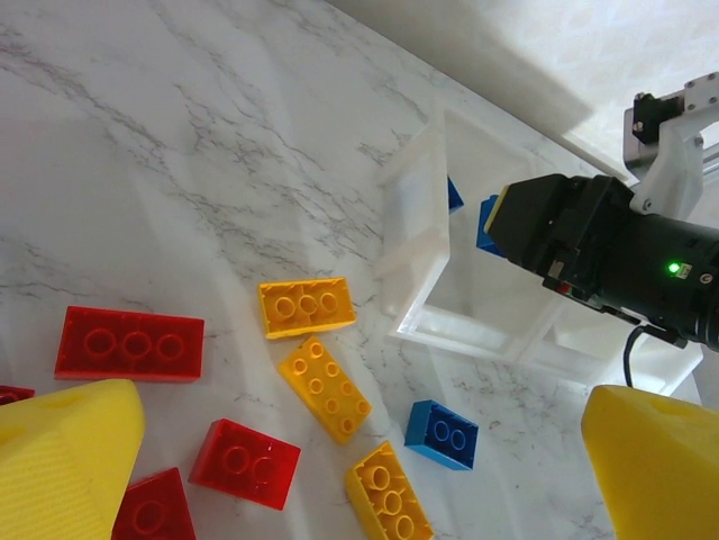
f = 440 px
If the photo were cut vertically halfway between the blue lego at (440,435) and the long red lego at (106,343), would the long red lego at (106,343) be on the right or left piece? Left
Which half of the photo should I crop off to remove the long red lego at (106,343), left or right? Left
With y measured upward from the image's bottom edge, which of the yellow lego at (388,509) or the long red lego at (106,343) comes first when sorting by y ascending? The yellow lego
